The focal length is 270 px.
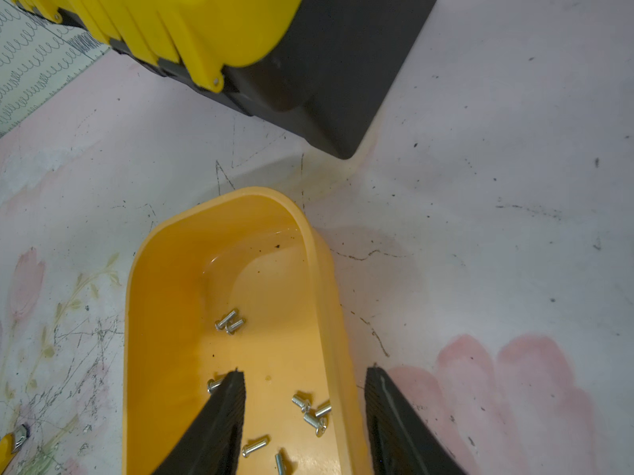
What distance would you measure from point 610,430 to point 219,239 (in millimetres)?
261

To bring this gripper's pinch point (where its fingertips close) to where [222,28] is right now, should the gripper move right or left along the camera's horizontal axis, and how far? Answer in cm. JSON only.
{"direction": "left", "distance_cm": 2.5}

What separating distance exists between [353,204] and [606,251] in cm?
14.3

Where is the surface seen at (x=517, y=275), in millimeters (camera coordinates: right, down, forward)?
(118, 21, 165)

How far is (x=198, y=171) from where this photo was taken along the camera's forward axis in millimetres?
286

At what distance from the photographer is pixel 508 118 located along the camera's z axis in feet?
0.587

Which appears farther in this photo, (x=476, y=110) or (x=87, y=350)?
(x=87, y=350)

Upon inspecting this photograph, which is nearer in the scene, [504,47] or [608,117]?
[608,117]

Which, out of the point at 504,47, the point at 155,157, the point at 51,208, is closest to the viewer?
the point at 504,47

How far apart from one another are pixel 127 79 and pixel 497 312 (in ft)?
1.696

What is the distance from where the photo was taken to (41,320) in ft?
1.215

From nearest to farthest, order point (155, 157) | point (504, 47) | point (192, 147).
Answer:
point (504, 47) < point (192, 147) < point (155, 157)

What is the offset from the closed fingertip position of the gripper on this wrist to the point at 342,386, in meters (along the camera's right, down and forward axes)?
(0.018, 0.021, 0.041)

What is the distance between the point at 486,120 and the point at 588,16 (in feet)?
0.250

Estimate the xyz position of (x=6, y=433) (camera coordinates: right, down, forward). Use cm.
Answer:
(-44.4, 26.2, 35.9)

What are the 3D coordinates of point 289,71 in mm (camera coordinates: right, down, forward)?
(-11, -59, 100)

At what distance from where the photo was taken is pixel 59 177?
419 mm

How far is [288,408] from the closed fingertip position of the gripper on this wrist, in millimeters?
129

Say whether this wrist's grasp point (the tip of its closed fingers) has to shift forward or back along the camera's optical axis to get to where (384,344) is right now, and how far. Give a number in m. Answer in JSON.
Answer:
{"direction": "forward", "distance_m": 0.091}

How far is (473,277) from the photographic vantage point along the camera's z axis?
173 mm

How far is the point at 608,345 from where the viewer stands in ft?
0.479

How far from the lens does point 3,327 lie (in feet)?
1.363

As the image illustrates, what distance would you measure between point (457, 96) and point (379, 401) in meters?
0.196

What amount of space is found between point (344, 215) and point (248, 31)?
0.469 feet

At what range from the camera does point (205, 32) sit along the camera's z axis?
85 mm

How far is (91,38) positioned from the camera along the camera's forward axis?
17.07 inches

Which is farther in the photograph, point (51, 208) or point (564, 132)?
point (51, 208)
